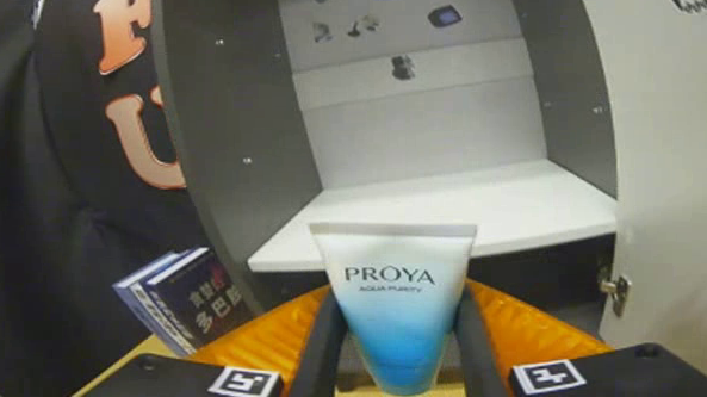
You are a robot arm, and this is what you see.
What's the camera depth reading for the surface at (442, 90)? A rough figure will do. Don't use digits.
six hundred forty-five millimetres
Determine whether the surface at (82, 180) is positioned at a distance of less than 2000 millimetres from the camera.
yes
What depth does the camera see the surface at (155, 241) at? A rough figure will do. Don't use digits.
one thousand one hundred twenty-five millimetres
